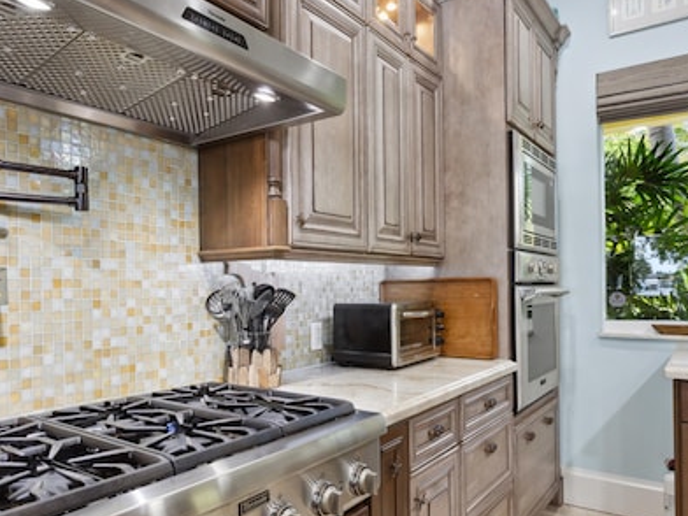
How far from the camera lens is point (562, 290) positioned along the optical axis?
3089 millimetres

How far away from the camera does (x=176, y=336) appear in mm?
1755

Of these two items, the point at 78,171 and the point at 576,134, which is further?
the point at 576,134

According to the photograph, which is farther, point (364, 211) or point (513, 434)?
point (513, 434)

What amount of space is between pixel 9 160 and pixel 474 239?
1.89 meters

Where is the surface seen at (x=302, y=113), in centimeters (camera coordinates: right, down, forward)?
(-12, -41, 163)

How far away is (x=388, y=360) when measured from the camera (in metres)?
2.21

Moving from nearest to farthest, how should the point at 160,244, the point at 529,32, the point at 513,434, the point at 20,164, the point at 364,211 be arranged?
the point at 20,164, the point at 160,244, the point at 364,211, the point at 513,434, the point at 529,32

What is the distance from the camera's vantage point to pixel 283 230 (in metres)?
1.71

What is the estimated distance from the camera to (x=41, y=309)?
1.41 m

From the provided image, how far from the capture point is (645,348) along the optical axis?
305 cm

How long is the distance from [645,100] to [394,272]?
1.59 metres

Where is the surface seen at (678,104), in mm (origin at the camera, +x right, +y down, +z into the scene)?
(1683, -768, 3031)

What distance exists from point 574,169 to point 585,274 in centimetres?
59

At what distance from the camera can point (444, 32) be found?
276cm

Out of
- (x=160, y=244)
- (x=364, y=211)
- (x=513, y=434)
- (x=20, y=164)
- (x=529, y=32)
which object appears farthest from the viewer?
(x=529, y=32)

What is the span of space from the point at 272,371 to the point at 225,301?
0.29m

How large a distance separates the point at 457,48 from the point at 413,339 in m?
1.37

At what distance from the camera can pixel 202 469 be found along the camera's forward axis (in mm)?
995

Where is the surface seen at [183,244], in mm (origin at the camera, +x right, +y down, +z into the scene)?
(-524, -41, 1808)

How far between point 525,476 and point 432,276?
1.02 m

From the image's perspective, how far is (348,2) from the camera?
2.02 m

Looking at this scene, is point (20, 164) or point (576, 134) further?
point (576, 134)
